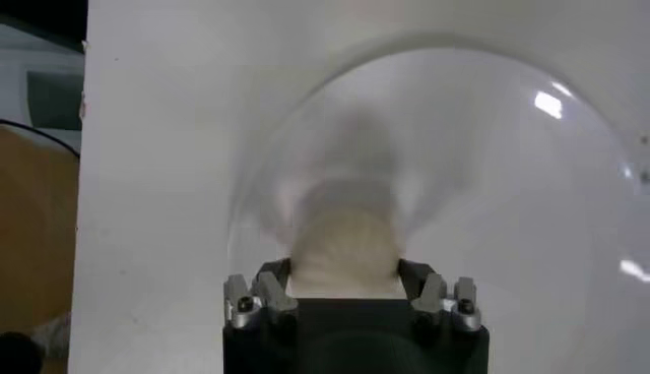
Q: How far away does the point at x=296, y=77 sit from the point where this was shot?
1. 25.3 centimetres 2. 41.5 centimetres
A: 1. 25.3 centimetres
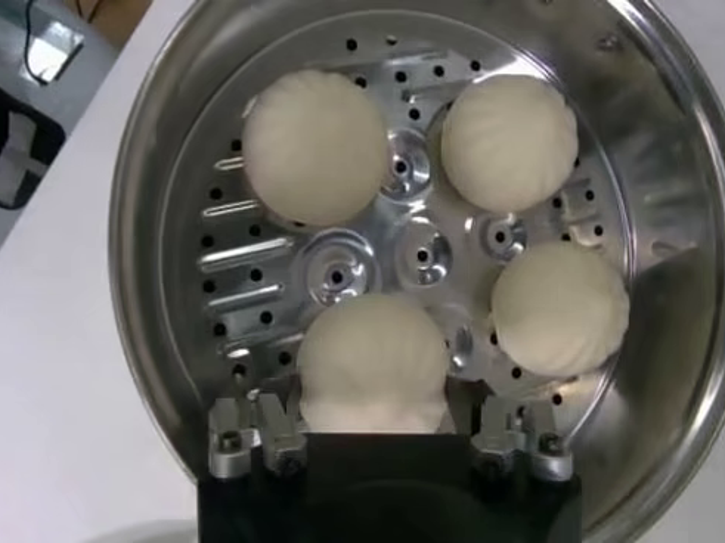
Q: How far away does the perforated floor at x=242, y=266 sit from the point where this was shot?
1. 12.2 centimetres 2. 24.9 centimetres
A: 2. 24.9 centimetres
